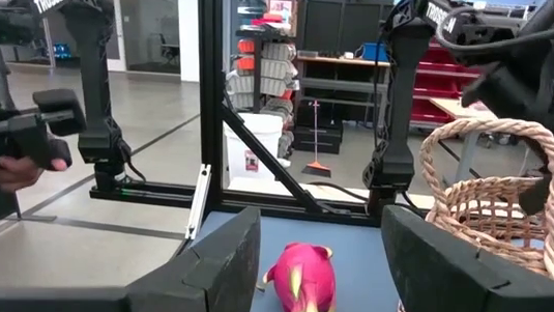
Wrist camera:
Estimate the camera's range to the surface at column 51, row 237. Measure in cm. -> about 199.2 centimetres
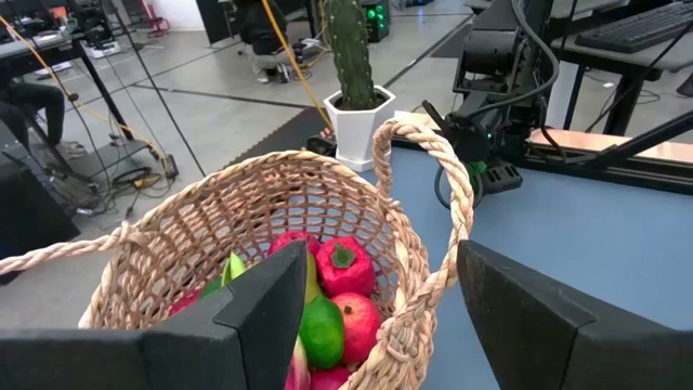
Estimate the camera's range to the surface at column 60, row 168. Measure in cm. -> about 241.6 centimetres
